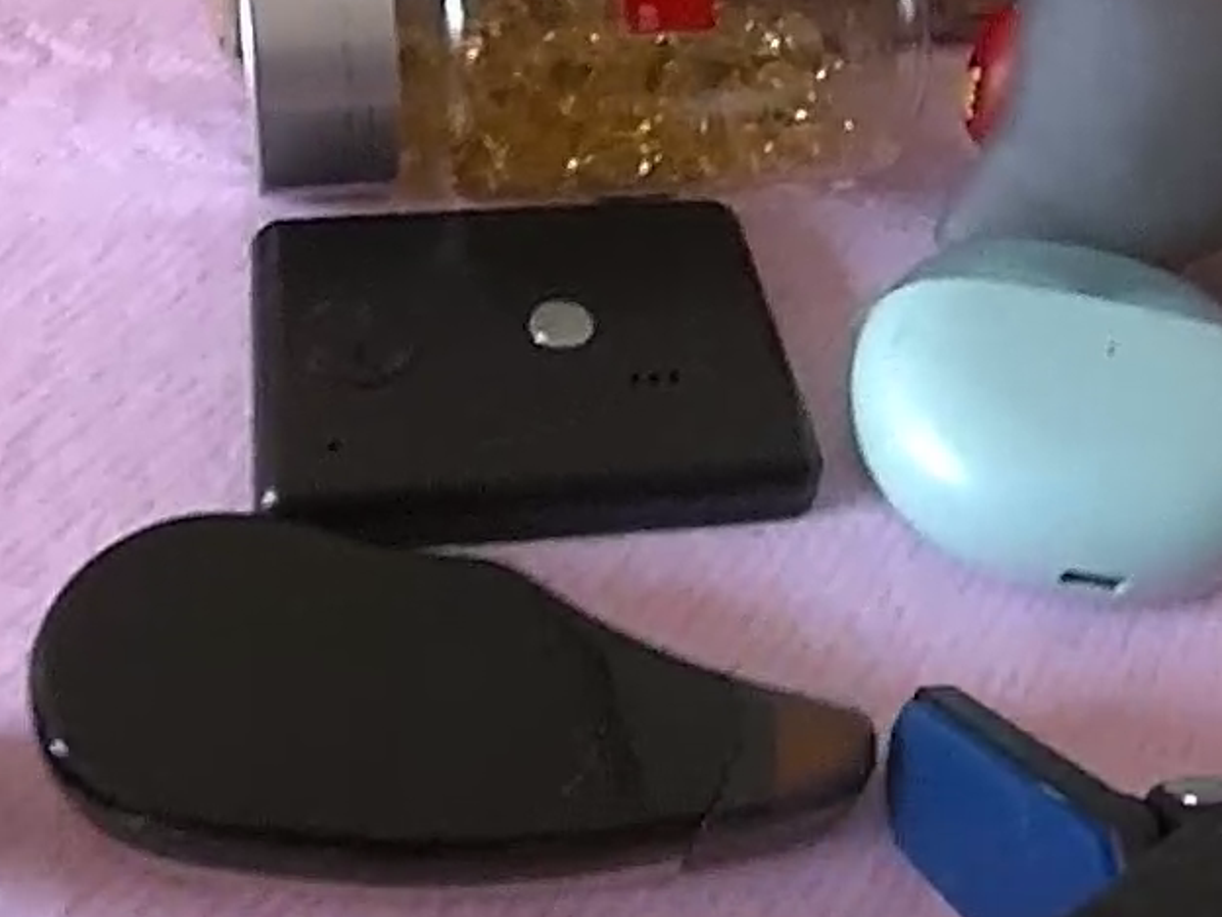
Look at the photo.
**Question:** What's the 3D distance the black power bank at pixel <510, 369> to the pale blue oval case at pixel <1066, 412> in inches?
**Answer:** 2.6

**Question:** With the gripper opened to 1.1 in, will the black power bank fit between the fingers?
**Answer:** No.

